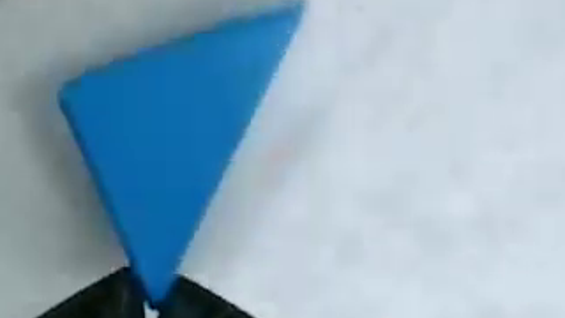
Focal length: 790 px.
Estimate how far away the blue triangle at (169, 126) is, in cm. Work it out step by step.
Actual span ≈ 2.5 cm
Opposite edges: (72, 78), (232, 157)
Apparent span = sqrt((232 - 72)^2 + (157 - 78)^2) = 178 px
Depth = focal length * actual span / apparent span = 790 * 2.5 / 178 = 11.1 cm
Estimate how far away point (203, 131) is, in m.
0.11
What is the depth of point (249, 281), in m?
0.13
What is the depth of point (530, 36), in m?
0.11
